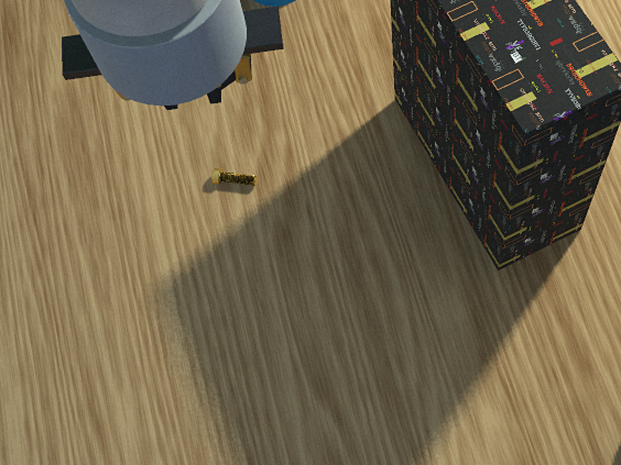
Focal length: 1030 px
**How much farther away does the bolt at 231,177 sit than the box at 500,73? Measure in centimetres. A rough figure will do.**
approximately 22 centimetres

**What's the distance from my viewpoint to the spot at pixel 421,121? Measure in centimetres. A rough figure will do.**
approximately 76 centimetres

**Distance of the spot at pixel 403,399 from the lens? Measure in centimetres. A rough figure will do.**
approximately 72 centimetres

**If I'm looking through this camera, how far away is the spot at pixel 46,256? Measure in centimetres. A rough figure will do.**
approximately 79 centimetres

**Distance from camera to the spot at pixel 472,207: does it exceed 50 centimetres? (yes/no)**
yes

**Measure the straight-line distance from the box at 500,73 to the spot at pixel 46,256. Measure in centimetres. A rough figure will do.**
approximately 39 centimetres

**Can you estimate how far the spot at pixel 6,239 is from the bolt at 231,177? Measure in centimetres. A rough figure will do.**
approximately 18 centimetres

